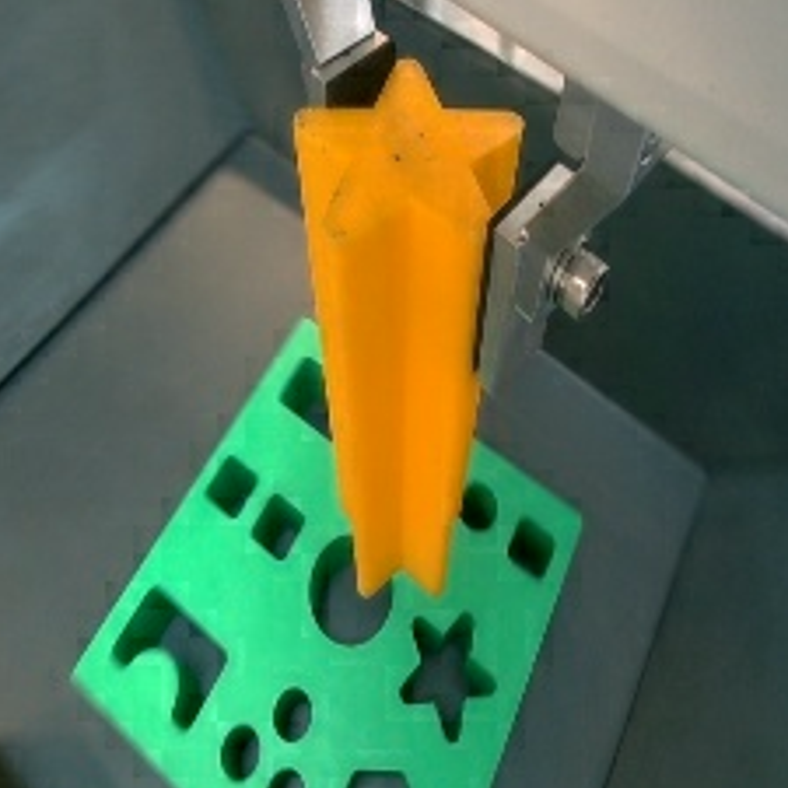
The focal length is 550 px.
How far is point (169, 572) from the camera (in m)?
0.342
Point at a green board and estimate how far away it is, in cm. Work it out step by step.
Pixel: (239, 660)
Edge pixels: (175, 519), (506, 735)
Apparent size = sqrt((506 - 175)^2 + (735 - 519)^2) = 395 px
Real size ≈ 22.8 cm
Distance from the camera = focal length * real size / apparent size = 550 * 22.8 / 395 = 31.7 cm
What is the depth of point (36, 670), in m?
0.363
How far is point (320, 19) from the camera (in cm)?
13.1
